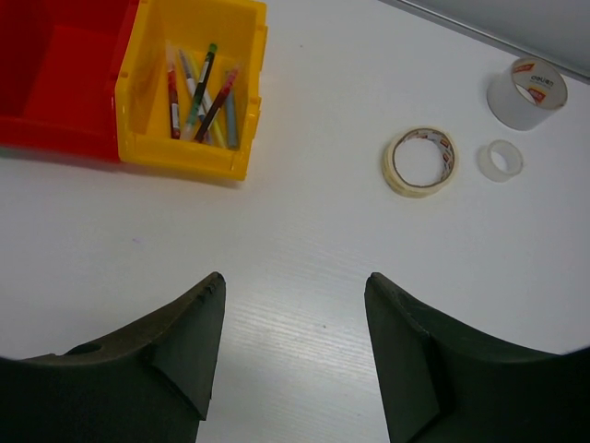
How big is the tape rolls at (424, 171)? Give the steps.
Actual size ≈ 8.1 cm
Edge pixels: (405, 133), (435, 192)
Apparent size = √((435 − 405)² + (192 − 133)²) = 66 px
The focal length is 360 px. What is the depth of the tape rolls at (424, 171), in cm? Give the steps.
Depth = focal length × actual size / apparent size = 360 × 8.1 / 66 = 44.2 cm
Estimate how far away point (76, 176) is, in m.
0.354
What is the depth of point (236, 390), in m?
0.320
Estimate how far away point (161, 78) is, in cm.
39.4
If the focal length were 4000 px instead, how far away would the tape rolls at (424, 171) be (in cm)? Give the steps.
Depth = focal length × actual size / apparent size = 4000 × 8.1 / 66 = 490.9 cm
